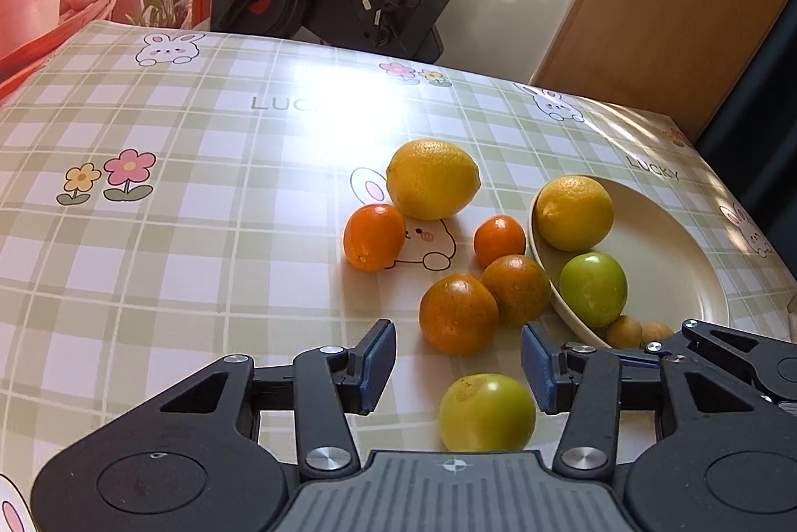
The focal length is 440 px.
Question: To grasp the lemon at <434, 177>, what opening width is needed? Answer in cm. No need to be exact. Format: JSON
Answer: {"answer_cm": 6}

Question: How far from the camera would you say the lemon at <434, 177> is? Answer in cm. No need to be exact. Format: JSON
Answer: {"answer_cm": 27}

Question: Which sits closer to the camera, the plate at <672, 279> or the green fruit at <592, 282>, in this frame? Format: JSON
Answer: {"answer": "green fruit"}

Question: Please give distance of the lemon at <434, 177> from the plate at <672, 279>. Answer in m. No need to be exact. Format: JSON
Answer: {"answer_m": 0.23}

